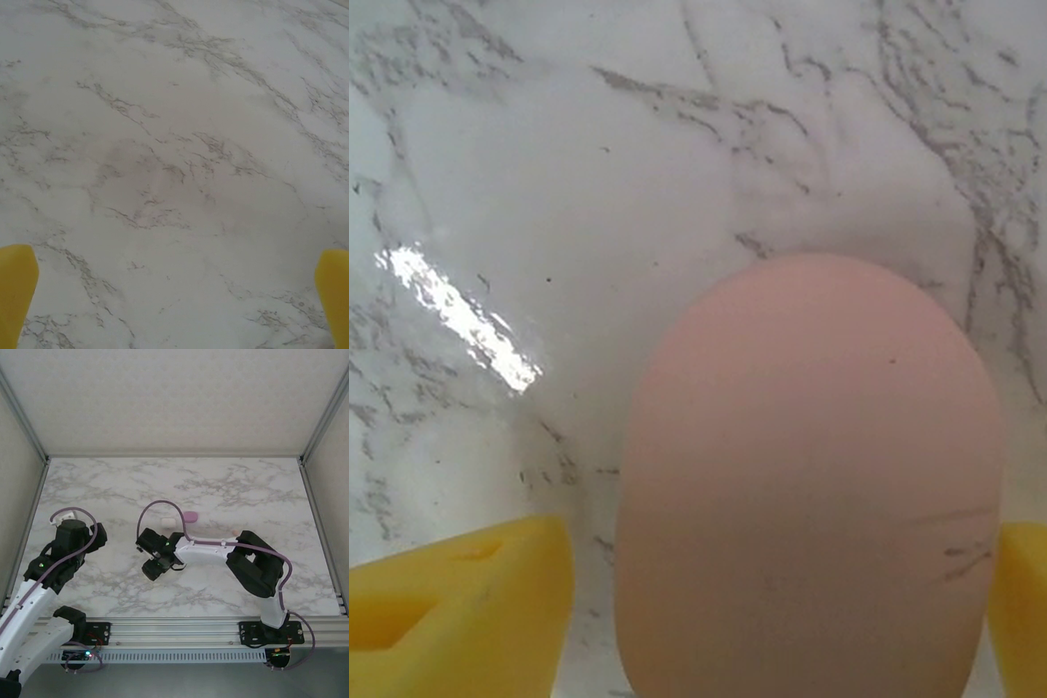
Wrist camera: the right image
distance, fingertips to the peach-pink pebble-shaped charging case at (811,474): 2.6 centimetres
